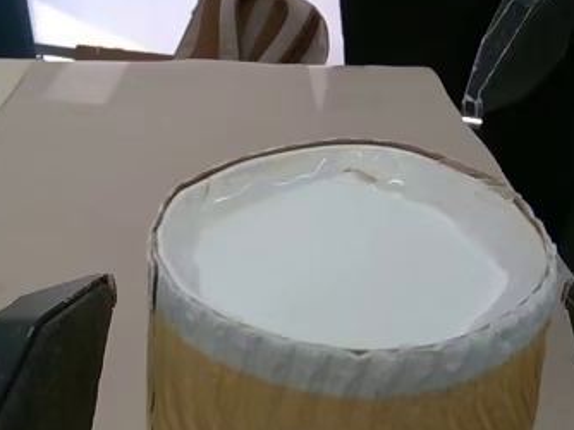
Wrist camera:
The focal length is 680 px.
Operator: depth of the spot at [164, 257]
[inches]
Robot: 3.7 inches.
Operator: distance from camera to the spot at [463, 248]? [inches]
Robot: 3.4 inches.
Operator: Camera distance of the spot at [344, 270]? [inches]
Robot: 3.2 inches.
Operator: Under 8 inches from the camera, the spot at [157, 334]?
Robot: Yep.
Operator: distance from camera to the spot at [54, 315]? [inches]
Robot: 3.1 inches.
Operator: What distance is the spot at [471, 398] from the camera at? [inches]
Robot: 3.1 inches.
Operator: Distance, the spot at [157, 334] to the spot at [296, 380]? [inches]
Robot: 0.9 inches.
